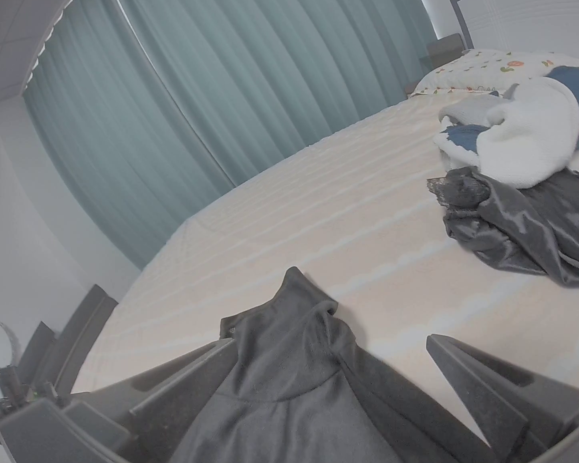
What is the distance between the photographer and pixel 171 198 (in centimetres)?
167.6

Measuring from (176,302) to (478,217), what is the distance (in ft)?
1.87

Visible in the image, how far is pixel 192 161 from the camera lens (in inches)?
58.68

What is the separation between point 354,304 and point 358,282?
26mm

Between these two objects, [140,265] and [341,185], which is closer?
[341,185]

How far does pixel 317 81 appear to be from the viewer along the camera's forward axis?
1.12 meters

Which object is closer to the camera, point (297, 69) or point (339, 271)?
point (339, 271)

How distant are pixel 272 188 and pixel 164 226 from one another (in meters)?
1.56

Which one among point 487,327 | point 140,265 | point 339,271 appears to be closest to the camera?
point 487,327

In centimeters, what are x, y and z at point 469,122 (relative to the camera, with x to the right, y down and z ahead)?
(24.4, -15.9, 20.4)

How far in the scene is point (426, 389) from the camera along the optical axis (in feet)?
0.32

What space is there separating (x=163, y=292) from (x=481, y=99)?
860mm

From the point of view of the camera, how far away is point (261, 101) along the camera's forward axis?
1.23m

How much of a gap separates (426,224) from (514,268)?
0.362 ft

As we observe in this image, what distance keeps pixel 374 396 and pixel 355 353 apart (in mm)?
35

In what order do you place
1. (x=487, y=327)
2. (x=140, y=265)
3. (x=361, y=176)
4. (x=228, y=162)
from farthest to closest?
(x=140, y=265) → (x=228, y=162) → (x=361, y=176) → (x=487, y=327)

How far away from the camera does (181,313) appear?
0.40 metres

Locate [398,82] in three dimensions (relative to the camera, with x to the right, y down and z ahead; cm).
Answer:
(67.3, -99.0, 106.3)

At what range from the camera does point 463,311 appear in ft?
0.39

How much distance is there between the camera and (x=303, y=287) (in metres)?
0.23

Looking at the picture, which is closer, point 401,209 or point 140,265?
point 401,209

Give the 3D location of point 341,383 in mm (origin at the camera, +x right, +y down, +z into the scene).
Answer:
(36, 117, 134)

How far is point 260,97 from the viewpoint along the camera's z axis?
121.6 cm
